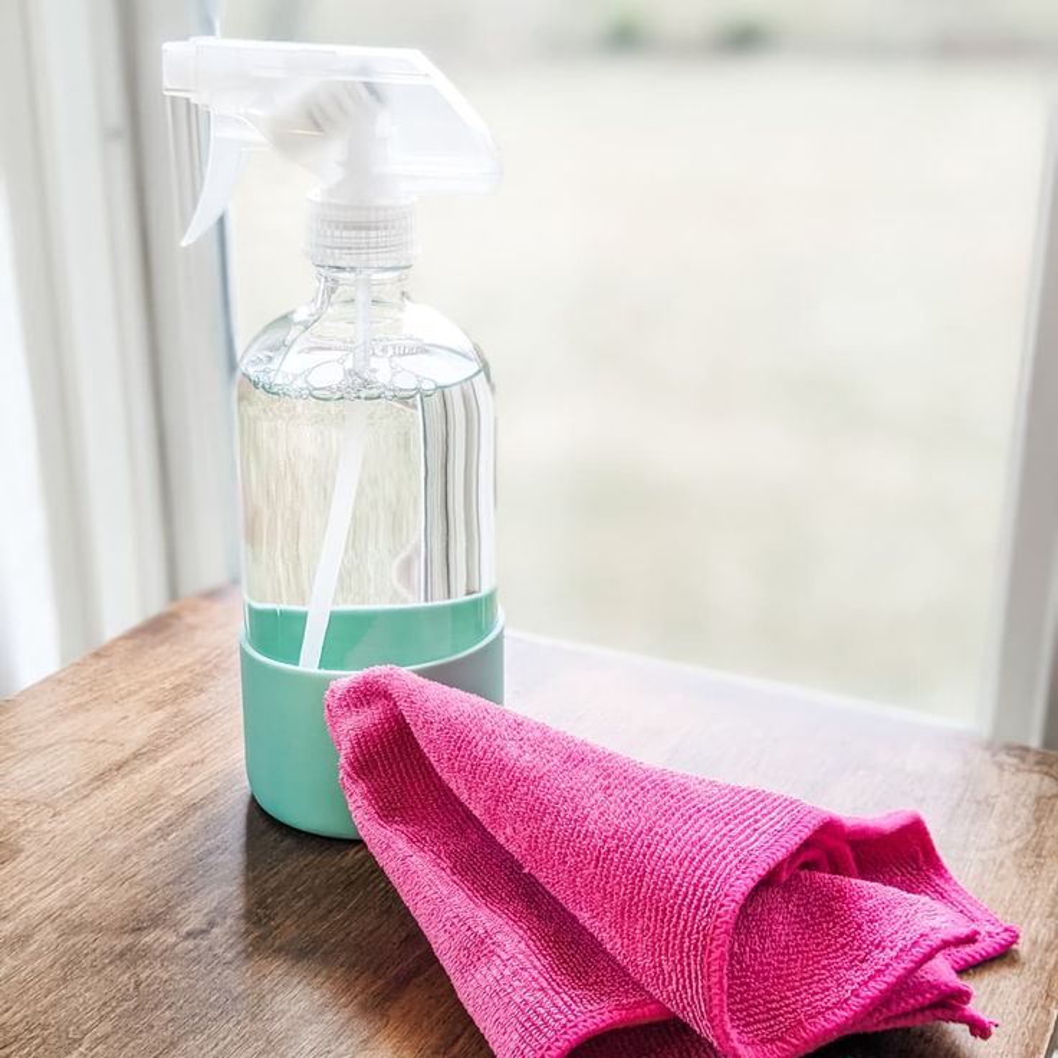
What's the physical length of the white spray nozzle near (332, 132) in inches? Answer in a sentence.
Tip to tip, the white spray nozzle near (332, 132) measures about 4 in.
The spray bottle near (352, 406) — real length in inches? Answer in a sentence.
A ruler laid along the spray bottle near (352, 406) would read about 9 in.
Whats the length of the bottle neck near (360, 285)
Measure in inches. Answer in a sentence.
The length of the bottle neck near (360, 285) is about 1 in.
